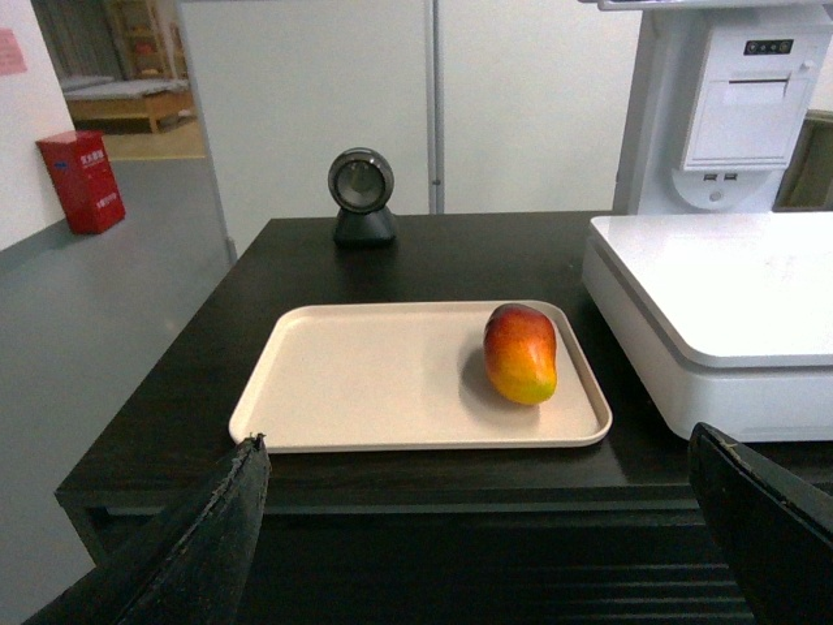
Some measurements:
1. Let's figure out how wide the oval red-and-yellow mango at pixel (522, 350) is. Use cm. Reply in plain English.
Just about 6 centimetres.
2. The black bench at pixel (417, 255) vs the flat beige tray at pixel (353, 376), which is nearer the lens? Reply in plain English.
Pretty sure it's the flat beige tray.
